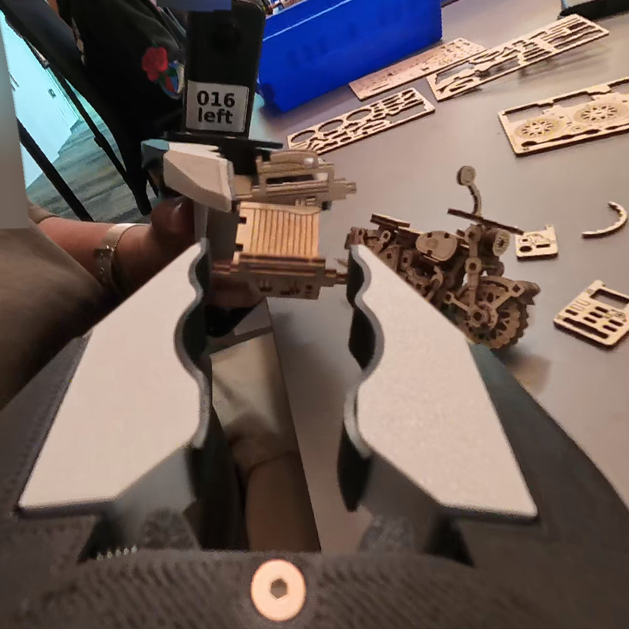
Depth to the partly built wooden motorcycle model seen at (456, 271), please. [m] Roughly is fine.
0.25
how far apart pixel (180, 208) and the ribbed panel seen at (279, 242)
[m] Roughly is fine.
0.11
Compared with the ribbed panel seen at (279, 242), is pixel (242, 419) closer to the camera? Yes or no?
No
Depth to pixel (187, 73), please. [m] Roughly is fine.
0.25
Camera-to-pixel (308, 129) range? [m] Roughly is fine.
0.55
